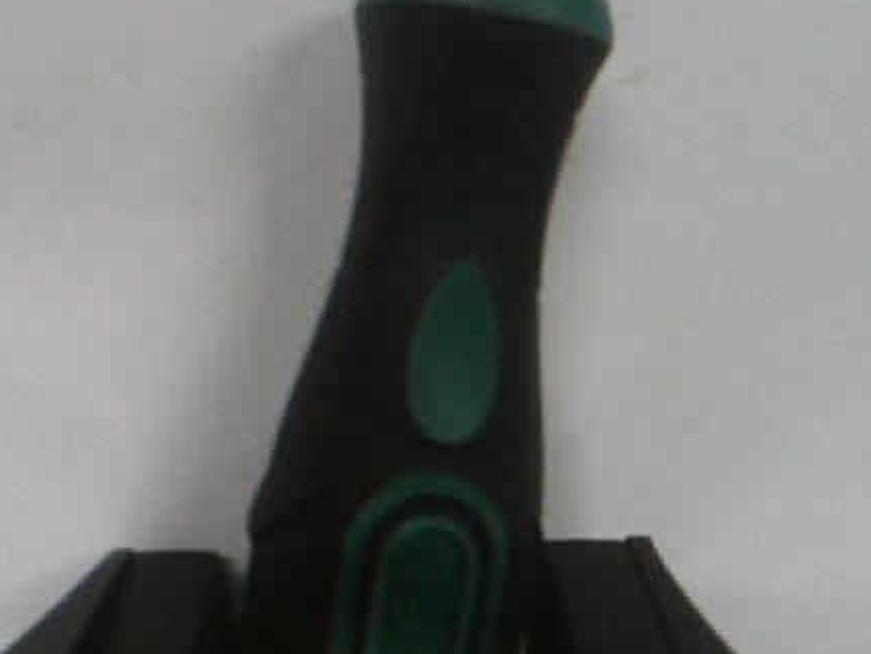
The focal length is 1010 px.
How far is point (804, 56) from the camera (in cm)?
11.6
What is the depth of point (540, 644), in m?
0.10
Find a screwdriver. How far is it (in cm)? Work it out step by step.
Location: (397, 548)
Edge pixels: (292, 388), (540, 421)
Apparent size = √((540 - 292)² + (421 - 388)²) = 250 px
Real size ≈ 2.5 cm
Depth = focal length × real size / apparent size = 1010 × 2.5 / 250 = 10.1 cm
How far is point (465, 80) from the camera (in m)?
0.09
